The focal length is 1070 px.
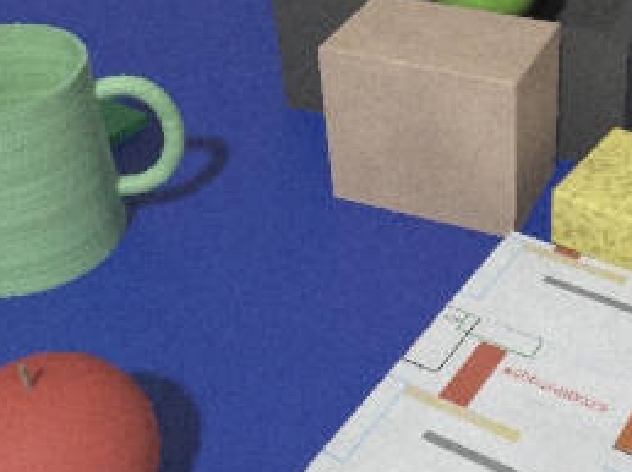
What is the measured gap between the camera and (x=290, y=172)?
580 mm

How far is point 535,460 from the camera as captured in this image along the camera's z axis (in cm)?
39.0

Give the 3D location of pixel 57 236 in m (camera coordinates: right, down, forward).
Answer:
(-0.117, -0.001, 0.511)

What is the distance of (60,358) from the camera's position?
0.39 meters

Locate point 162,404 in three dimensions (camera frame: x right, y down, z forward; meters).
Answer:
(-0.061, 0.068, 0.458)

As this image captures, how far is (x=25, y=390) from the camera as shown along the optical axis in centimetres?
37.8

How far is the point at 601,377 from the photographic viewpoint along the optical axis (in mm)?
417

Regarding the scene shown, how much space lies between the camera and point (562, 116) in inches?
21.56

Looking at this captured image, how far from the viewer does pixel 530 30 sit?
1.633ft

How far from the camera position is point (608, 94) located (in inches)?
20.73

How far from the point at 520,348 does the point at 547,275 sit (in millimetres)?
47

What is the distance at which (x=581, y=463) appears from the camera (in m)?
0.39

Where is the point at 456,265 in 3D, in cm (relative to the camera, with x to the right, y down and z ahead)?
(6.7, 1.4, 50.6)
